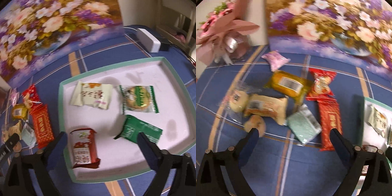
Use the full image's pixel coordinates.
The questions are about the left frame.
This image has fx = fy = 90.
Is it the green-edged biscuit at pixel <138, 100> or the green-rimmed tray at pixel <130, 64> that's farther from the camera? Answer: green-rimmed tray
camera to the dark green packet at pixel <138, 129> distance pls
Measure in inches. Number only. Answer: 5.5
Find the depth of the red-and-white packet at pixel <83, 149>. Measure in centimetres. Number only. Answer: 14.6
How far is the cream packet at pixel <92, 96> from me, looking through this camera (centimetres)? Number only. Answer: 19.4
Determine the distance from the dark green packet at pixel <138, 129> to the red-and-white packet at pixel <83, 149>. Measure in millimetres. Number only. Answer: 103
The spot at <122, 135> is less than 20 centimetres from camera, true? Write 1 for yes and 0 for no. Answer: 1
